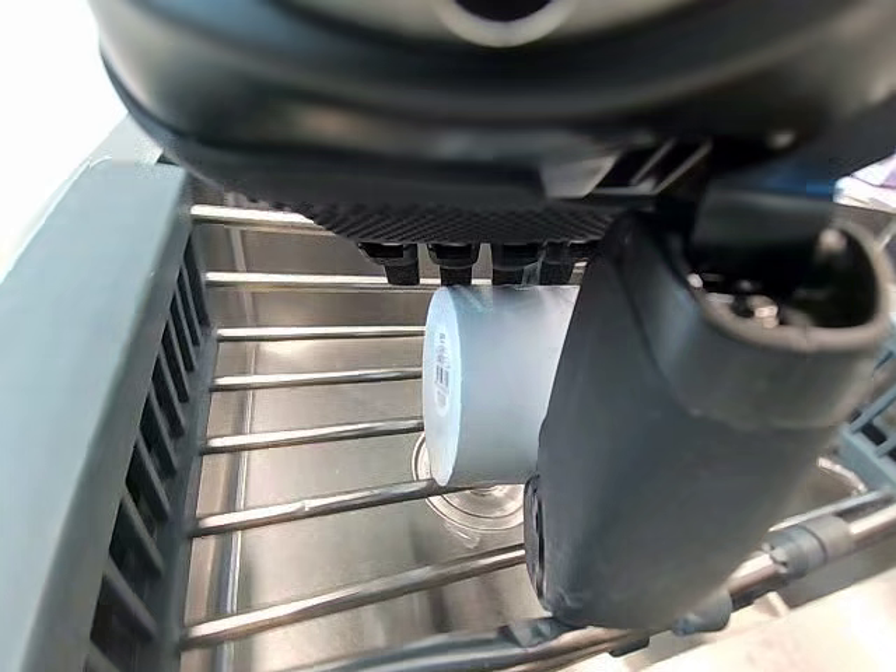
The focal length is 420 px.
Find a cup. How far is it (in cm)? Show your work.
Location: (492, 380)
Endpoints: (497, 483), (500, 285)
Size in pixels = √((500 - 497)² + (483 - 285)²) = 198 px
Physical size ≈ 5.4 cm
Depth = focal length × physical size / size in pixels = 420 × 5.4 / 198 = 11.5 cm
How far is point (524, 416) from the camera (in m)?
0.105
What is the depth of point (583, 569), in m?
0.073
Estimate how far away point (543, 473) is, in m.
0.081
